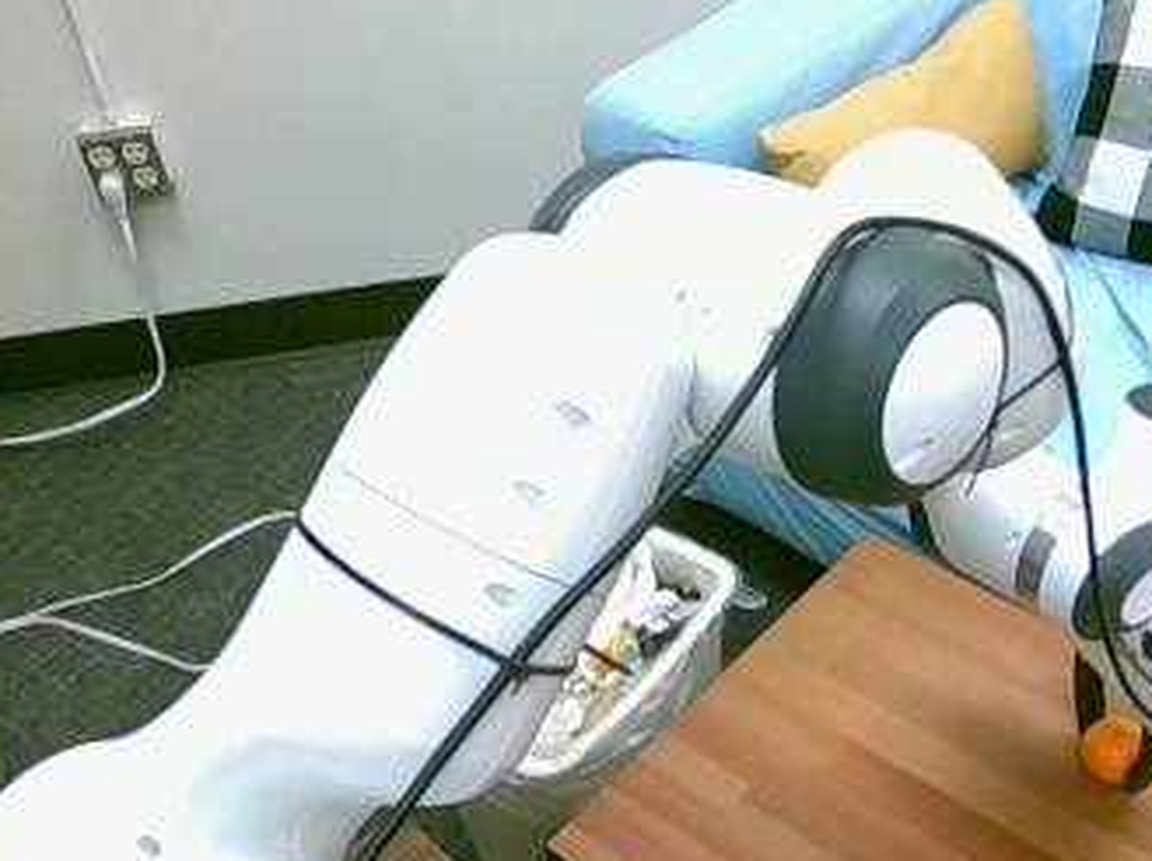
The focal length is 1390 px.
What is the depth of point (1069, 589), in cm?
85.1
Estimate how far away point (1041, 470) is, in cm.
88.7
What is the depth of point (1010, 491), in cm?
88.1
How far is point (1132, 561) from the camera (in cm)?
83.8
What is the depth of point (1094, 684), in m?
1.091
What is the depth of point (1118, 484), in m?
0.858
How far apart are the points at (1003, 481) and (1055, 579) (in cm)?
7.5
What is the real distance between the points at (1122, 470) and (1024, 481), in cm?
6.1
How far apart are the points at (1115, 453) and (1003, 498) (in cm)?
7.4
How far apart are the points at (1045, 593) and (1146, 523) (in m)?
0.074
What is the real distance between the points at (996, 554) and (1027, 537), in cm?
2.6
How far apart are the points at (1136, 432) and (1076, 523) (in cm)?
7.3
